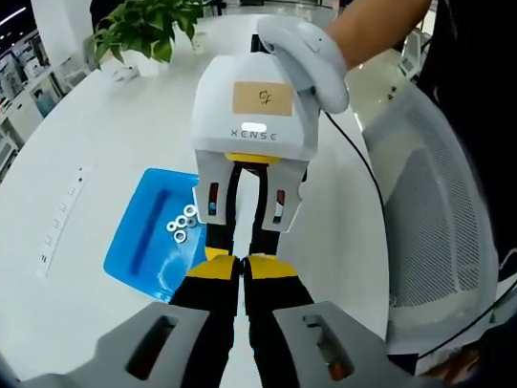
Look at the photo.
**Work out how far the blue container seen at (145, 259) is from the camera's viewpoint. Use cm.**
It's 24.3 cm away.

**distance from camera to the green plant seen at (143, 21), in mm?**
394 mm, roughly.

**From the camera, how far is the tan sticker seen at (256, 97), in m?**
Maybe 0.084 m.

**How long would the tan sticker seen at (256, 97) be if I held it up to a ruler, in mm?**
About 25 mm.

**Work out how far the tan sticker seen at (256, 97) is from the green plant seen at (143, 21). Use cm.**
roughly 54.3 cm

